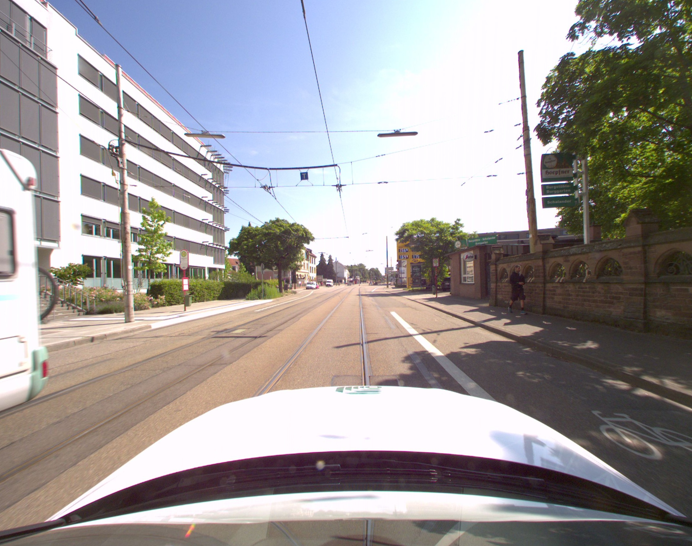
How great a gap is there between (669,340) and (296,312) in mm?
13740

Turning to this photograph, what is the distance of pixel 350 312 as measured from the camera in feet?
47.7

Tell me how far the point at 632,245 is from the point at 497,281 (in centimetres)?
685

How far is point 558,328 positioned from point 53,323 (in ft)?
33.0

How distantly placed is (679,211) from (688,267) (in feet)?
12.3

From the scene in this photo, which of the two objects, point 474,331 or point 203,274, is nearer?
point 474,331

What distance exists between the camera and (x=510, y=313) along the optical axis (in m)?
10.9

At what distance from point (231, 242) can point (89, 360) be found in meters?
32.7

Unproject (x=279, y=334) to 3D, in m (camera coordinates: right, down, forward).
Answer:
(-2.04, 1.86, 8.75)

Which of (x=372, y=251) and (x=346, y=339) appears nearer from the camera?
(x=346, y=339)

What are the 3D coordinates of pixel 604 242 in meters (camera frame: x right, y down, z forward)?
(7.08, -0.83, 7.54)

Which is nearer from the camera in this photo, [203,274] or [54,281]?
[54,281]

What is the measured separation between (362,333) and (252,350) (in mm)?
3358

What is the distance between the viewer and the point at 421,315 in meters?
12.4

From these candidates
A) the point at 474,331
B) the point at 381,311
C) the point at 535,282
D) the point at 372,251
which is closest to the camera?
the point at 474,331

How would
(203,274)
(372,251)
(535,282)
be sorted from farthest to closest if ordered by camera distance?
(372,251) → (203,274) → (535,282)

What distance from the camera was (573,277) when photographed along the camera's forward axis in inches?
341

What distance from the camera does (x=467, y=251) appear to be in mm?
18867

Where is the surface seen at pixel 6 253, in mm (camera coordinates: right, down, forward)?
(-3198, -182, 2789)

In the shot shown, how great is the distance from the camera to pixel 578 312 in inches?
327

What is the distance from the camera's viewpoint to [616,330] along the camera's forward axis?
673 cm

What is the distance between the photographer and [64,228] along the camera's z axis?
11.0 feet

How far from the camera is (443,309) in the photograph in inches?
547
